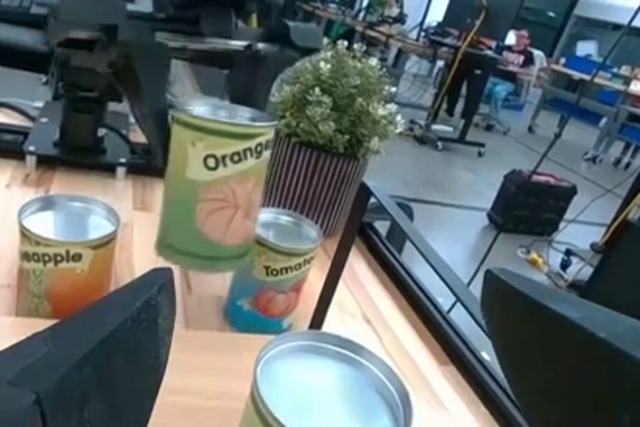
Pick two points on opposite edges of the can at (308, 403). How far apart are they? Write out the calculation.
Actual size ≈ 7.0 cm
Edges: (248, 403), (411, 403)
Size in the image = 411 - 248 = 163 px
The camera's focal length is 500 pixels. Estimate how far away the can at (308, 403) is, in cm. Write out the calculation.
Depth = focal length · actual size / size in the image = 500 · 7.0 / 163 = 21.5 cm
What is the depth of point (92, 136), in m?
0.662
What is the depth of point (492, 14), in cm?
417.2
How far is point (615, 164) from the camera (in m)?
4.637
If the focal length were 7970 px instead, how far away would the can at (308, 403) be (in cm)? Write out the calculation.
Depth = focal length · actual size / size in the image = 7970 · 7.0 / 163 = 342.3 cm
